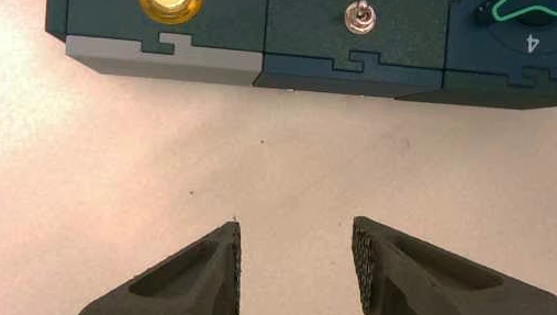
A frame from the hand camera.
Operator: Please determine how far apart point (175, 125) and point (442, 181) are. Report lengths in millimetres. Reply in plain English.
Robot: The straight-line distance between point (175, 125) and point (442, 181) is 200 millimetres.
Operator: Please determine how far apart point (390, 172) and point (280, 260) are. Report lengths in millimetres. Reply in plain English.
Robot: The straight-line distance between point (390, 172) and point (280, 260) is 103 millimetres.
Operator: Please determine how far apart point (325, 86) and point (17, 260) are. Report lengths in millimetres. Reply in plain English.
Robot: The straight-line distance between point (325, 86) and point (17, 260) is 238 millimetres.
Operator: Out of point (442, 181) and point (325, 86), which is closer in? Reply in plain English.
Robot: Between point (325, 86) and point (442, 181), the nearer to the camera turns out to be point (325, 86).
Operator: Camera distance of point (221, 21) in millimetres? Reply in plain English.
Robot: Looking through the camera, point (221, 21) is about 246 millimetres away.
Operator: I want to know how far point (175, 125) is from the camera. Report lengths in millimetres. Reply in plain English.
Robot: The scene depth at point (175, 125) is 329 millimetres.
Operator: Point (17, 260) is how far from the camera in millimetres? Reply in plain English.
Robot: Point (17, 260) lies at roughly 318 millimetres from the camera.
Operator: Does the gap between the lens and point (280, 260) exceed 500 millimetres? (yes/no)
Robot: No.
